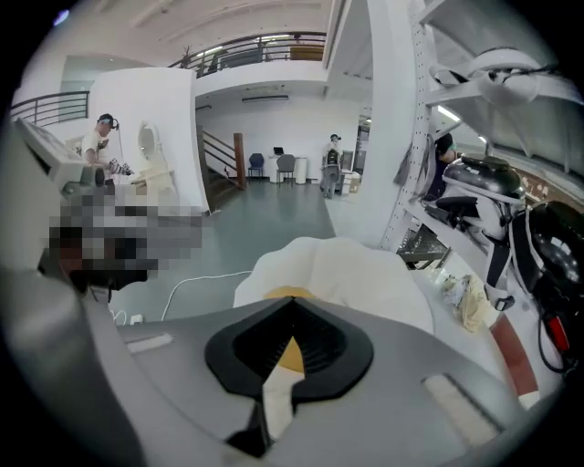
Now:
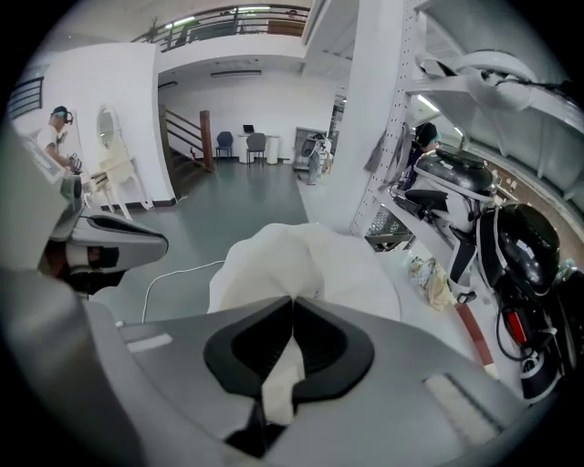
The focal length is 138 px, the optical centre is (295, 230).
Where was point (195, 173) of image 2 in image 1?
[229, 190]
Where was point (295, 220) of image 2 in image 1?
[323, 235]
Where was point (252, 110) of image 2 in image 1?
[281, 133]
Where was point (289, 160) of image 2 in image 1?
[317, 180]
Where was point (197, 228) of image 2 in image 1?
[228, 239]
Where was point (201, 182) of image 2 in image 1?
[234, 199]
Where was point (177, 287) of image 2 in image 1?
[202, 292]
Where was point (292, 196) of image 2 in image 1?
[320, 214]
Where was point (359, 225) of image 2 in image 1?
[391, 240]
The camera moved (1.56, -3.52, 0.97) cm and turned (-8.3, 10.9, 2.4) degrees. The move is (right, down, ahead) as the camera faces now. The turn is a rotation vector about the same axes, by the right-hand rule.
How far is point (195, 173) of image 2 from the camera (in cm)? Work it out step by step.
Match in image 1: (229, 190)
Lens distortion: too large to triangulate
Depth ≈ 207.0 cm
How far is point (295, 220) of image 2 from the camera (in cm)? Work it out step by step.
Match in image 1: (323, 235)
Lens distortion: small
With the camera's turn undone = (323, 235) rotated by (8.3, -10.9, -2.4) degrees = (296, 214)
Parallax in y = 214 − 220 = -6 px, too small to triangulate
Depth ≈ 156.7 cm
